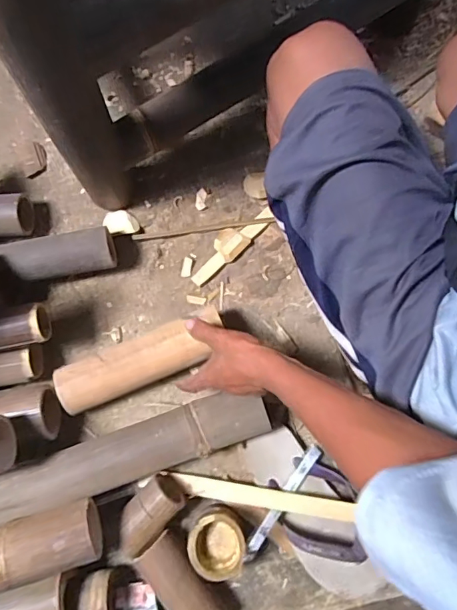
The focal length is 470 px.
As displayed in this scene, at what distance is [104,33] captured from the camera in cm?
44.0

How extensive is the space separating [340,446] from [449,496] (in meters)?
0.135

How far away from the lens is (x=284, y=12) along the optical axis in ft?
2.727

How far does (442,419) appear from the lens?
0.447 meters

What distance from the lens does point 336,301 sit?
0.528 m

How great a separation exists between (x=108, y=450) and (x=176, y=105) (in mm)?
478

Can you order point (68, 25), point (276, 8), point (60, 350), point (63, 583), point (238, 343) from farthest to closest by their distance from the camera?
point (276, 8) > point (60, 350) > point (63, 583) > point (238, 343) > point (68, 25)

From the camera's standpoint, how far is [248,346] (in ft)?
1.757

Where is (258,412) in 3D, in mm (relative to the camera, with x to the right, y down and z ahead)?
(40, 139, 636)

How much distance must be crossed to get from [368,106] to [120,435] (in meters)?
0.508

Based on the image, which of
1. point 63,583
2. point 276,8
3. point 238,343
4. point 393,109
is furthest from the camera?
point 276,8

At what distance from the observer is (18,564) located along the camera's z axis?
1.845 feet

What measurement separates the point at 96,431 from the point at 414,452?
18.61 inches

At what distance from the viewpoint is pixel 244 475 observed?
0.692 meters

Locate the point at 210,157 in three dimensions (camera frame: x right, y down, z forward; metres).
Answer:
(-0.030, -0.249, 0.775)

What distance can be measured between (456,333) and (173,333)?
36.6cm

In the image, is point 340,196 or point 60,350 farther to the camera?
point 60,350

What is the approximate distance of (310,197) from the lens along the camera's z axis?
493mm

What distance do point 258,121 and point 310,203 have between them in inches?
14.12

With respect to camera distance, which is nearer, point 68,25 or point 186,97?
point 68,25

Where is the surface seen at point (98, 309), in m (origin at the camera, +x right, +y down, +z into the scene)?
(-0.203, 0.004, 0.738)

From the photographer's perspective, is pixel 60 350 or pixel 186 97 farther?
pixel 60 350

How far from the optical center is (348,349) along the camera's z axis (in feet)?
1.817
